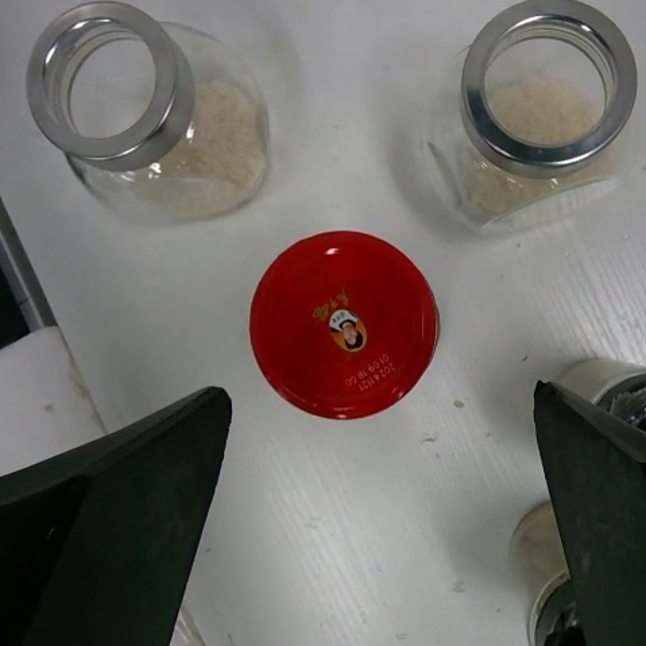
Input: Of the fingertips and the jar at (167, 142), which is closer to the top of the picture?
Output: The jar at (167, 142).
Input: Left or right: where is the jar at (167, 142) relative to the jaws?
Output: Left.
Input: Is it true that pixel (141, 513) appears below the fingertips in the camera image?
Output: Yep.
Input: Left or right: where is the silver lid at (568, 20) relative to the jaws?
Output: Right.
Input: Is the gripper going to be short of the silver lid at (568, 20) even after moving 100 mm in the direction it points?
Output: Yep.
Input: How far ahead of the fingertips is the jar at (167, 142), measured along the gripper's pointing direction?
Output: 13.2 cm.
